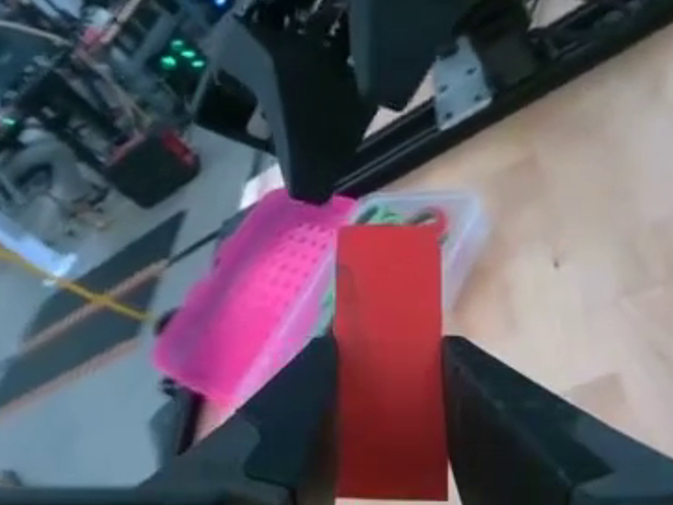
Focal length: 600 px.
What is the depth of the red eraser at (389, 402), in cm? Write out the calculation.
Physical span ~ 4.9 cm
Endpoints: (384, 226), (393, 497)
Span in the image = sqrt((393 - 384)**2 + (497 - 226)**2) = 271 px
Depth = focal length * physical span / span in the image = 600 * 4.9 / 271 = 10.8 cm
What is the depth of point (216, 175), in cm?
355.5
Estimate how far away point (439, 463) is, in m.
0.102
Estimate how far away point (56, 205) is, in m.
4.492
